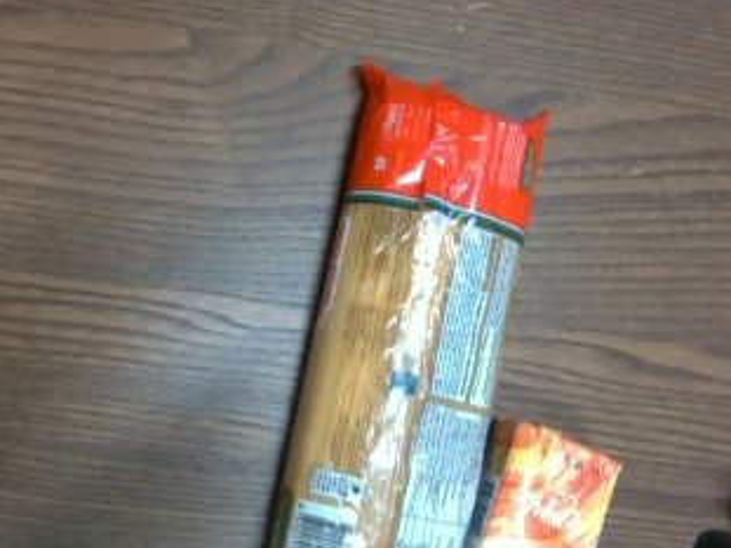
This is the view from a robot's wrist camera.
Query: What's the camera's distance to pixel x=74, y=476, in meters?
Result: approximately 0.319 meters
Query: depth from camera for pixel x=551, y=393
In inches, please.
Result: approximately 14.9 inches
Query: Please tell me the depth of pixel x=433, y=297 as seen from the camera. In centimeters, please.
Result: approximately 32.9 centimeters
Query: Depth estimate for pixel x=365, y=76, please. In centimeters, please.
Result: approximately 36.9 centimeters
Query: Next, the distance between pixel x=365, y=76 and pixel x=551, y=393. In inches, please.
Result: approximately 6.9 inches
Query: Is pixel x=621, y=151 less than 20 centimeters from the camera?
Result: no
